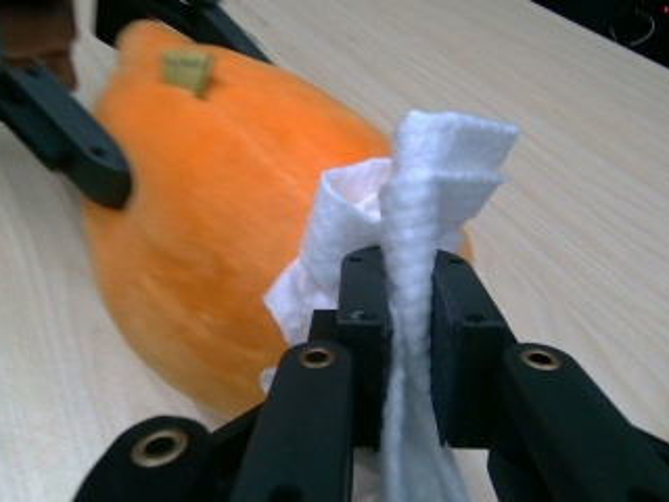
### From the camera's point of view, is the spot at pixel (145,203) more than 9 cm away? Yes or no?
yes

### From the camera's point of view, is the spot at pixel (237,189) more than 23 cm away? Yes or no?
no

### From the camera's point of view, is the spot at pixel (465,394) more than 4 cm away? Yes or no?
yes

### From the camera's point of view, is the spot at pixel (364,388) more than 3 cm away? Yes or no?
yes

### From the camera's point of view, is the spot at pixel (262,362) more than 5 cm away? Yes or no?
yes

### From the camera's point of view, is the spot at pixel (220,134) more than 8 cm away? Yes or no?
yes

